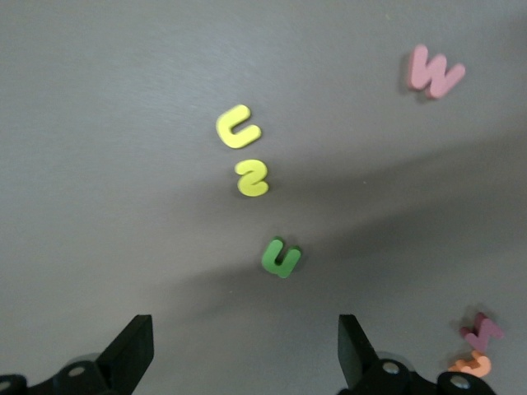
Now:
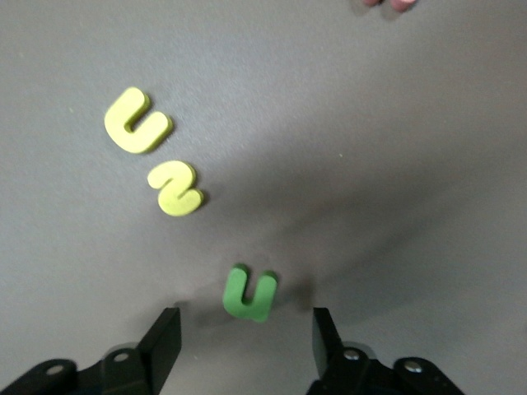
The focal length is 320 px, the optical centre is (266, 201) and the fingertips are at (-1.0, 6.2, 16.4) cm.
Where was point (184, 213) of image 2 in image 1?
[253, 195]
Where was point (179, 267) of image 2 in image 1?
[238, 229]
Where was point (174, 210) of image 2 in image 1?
[247, 191]
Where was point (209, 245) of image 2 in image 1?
[263, 219]
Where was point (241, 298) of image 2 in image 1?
[275, 259]
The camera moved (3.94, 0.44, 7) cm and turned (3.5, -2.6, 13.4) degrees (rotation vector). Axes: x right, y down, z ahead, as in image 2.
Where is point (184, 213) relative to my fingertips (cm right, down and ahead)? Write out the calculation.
In image 1: (253, 195)
Lens distortion: small
Corrected for the turn = (253, 195) rotated by (-3.5, 2.6, -13.4) degrees = (269, 216)
Shift in x = 269 − 184 = 85 px
Pixels from centre = 269 − 266 = 3 px
Depth = (focal length × move right − pixels from centre × move ahead) / shift = (320 × 3.94 − 3 × 7) / 85 = (1260.8 − 21) / 85 = 1239.8 / 85 = 14.6 cm
Right of the camera = (x − centre x) × depth / focal length = (184 − 266) × 14.6 / 320 = -3.7 cm
Down from the camera = (y − centre y) × depth / focal length = (213 − 201) × 14.6 / 320 = 0.5 cm
Offset = (right, down, depth) − fingertips = (-3.7, 0.5, 14.6) − (-1.0, 6.2, 16.4) = (-2.7, -5.7, -1.8) cm
Between the fingers? no
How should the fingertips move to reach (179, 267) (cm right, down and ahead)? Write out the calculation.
In image 1: (238, 229)
Lens distortion: small
Corrected for the turn = (238, 229) rotated by (-3.5, 2.6, -13.4) degrees = (262, 253)
Shift in x = 262 − 179 = 83 px
Pixels from centre = 262 − 266 = -4 px
Depth = (focal length × move right − pixels from centre × move ahead) / shift = (320 × 3.94 − (-4) × 7) / 83 = (1260.8 − (-28)) / 83 = 1288.8 / 83 = 15.5 cm
Right of the camera = (x − centre x) × depth / focal length = (179 − 266) × 15.5 / 320 = -4.2 cm
Down from the camera = (y − centre y) × depth / focal length = (267 − 201) × 15.5 / 320 = 3.2 cm
Offset = (right, down, depth) − fingertips = (-4.2, 3.2, 15.5) − (-1.0, 6.2, 16.4) = (-3.2, -3.0, -0.9) cm
Between the fingers? no
